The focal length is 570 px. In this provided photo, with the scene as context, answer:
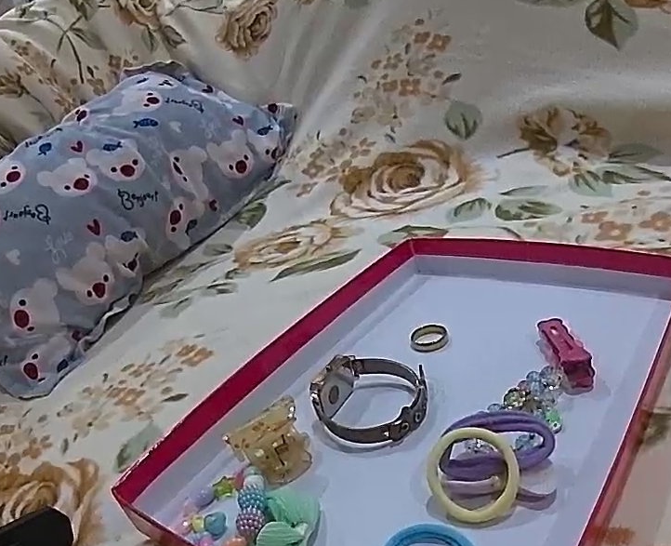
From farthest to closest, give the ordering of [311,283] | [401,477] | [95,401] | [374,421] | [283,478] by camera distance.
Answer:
[311,283]
[95,401]
[374,421]
[283,478]
[401,477]

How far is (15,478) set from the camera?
0.410 metres

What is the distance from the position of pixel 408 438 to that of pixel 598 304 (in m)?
0.157

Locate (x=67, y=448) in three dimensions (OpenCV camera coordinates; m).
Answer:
(-0.225, 0.128, 0.419)

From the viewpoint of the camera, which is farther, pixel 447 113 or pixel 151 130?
pixel 151 130

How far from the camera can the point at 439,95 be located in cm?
65.9

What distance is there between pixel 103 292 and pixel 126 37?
526mm

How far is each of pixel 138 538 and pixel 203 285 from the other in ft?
1.331

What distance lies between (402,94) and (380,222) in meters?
0.181

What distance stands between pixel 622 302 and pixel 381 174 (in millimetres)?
412

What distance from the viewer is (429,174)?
2.162 ft

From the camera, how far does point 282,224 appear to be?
73.5 centimetres

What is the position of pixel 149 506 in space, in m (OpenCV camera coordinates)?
(-0.100, 0.113, 0.267)

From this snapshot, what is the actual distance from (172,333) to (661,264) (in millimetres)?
430

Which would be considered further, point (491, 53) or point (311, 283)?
point (491, 53)

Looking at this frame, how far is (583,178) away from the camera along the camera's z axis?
1.815 ft

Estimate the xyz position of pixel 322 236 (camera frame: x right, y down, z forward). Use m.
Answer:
(-0.015, -0.042, 0.655)

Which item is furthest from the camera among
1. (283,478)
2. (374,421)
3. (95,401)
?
(95,401)

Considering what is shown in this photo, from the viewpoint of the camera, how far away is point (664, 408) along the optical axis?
0.232m

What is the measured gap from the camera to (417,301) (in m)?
0.400

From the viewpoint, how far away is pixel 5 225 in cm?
58.6

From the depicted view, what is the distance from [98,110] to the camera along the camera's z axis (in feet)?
2.455
